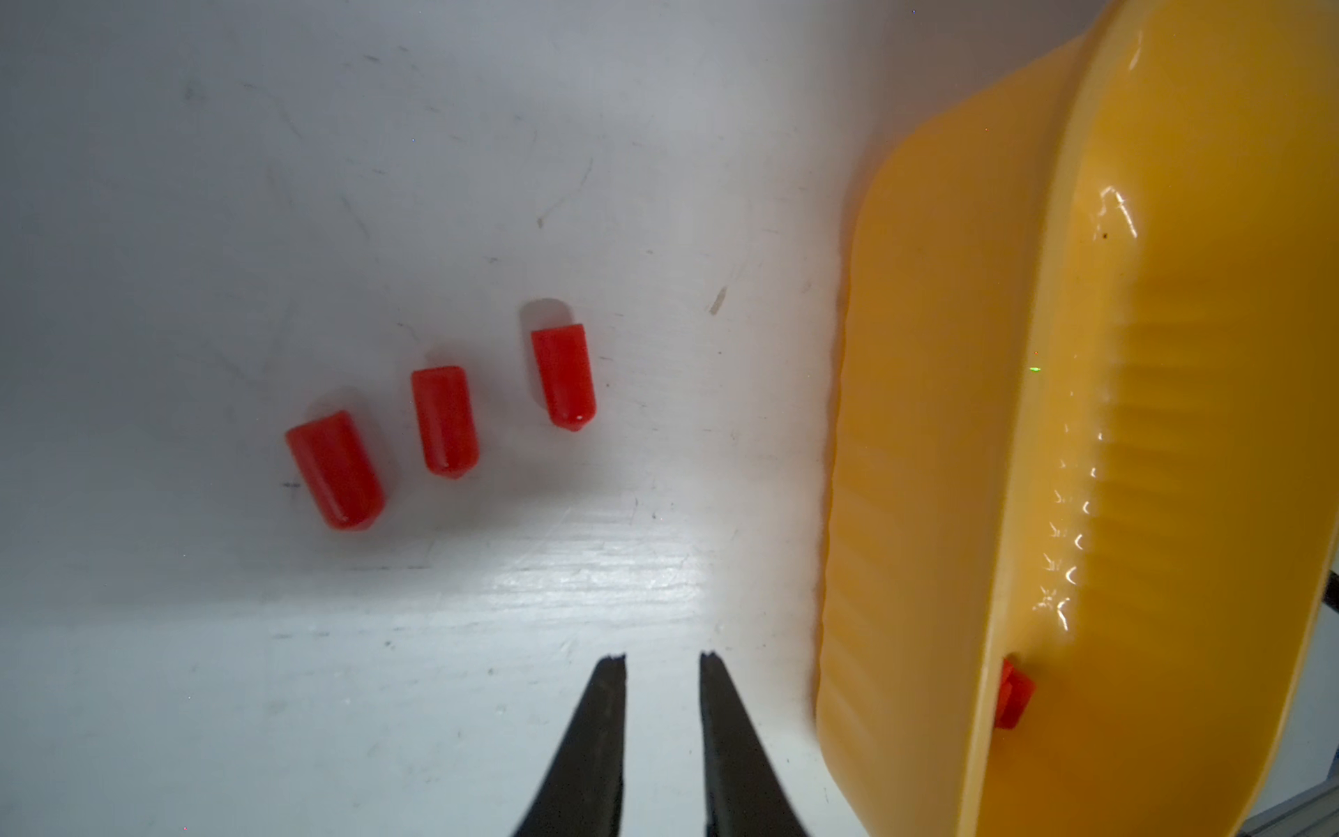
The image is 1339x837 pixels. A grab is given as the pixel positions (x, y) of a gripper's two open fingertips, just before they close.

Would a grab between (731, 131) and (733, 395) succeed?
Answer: No

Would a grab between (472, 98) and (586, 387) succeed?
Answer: No

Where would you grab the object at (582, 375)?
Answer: [[546, 230], [581, 505]]

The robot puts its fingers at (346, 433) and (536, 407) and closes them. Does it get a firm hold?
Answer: No

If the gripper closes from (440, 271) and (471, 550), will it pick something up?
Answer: Yes

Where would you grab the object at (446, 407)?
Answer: [[434, 325], [458, 507]]

